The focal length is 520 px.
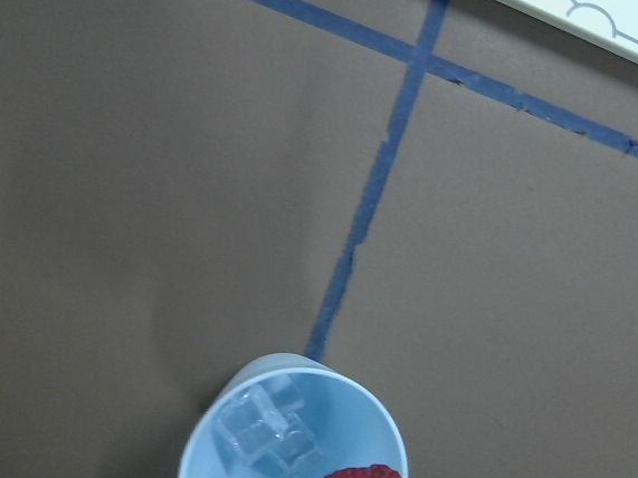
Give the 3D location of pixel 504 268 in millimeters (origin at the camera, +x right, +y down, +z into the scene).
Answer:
(97, 16, 274)

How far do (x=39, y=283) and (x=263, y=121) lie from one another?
5.13 inches

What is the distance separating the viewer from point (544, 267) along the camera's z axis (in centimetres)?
27.7

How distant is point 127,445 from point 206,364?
0.170ft

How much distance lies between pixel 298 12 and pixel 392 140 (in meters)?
0.079

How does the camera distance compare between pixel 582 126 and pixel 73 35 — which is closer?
pixel 73 35

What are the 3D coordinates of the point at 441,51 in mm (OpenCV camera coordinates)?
(64, -97, 272)

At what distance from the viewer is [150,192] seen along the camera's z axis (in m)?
0.248

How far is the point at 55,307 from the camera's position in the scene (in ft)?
0.789

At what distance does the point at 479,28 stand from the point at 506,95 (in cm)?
3.8

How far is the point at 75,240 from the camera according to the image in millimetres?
243

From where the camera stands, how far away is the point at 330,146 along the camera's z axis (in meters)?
0.262

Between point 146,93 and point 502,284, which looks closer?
point 146,93

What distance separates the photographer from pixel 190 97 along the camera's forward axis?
25.2cm

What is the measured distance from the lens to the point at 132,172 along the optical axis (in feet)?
0.812

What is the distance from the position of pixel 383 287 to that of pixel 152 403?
0.126 meters

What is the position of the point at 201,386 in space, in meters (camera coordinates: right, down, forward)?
(-0.057, 0.072, 0.249)

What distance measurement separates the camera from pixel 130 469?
24.3 cm

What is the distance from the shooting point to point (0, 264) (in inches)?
9.36

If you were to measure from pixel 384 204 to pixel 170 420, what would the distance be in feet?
0.489
